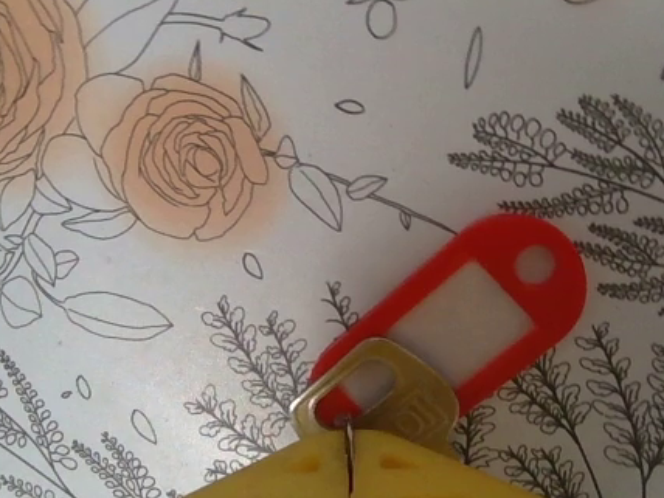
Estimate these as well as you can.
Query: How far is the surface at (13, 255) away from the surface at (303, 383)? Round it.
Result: 2 inches.
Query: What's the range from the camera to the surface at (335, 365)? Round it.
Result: 4 inches.
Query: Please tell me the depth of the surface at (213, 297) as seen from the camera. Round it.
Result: 4 inches.
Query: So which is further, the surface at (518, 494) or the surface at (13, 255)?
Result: The surface at (13, 255).
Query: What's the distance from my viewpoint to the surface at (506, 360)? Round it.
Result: 4 inches.
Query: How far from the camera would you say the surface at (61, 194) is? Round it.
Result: 4 inches.
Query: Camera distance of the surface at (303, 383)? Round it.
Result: 4 inches.
